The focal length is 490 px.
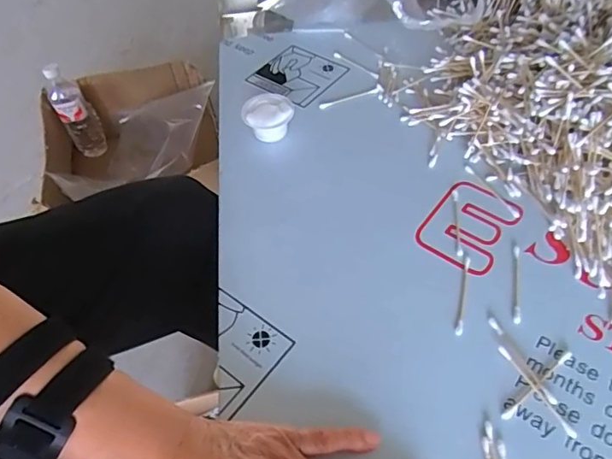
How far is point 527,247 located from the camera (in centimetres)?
41.9

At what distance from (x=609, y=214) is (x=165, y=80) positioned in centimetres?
102.1

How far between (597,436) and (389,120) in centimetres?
34.9

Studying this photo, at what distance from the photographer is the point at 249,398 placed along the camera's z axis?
35.6 centimetres

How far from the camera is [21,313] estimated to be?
0.293 meters

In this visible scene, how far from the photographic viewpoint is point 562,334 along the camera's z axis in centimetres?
37.1

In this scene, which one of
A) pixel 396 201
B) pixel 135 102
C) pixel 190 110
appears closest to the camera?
pixel 396 201

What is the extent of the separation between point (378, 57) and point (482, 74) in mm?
156

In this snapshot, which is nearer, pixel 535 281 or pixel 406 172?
pixel 535 281

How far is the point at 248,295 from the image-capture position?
0.410 m

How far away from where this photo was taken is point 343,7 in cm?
63.4

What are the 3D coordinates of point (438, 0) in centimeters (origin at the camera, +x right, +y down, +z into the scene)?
(18.4, -31.8, 67.0)

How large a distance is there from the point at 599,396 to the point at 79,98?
110.3 cm

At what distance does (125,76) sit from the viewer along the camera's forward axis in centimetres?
115.9

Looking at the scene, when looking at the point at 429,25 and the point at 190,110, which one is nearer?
the point at 429,25

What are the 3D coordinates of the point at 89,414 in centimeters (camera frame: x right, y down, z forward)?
(-12.1, 10.4, 27.7)

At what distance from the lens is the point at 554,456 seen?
1.056ft

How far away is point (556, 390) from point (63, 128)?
1085 millimetres

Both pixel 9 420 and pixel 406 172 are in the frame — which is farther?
pixel 406 172

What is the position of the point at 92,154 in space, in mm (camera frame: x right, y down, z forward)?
(-505, -178, 1162)

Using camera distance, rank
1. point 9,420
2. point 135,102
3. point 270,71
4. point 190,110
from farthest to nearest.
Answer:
point 135,102
point 190,110
point 270,71
point 9,420

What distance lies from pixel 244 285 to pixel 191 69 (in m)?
0.875

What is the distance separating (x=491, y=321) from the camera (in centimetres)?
37.9
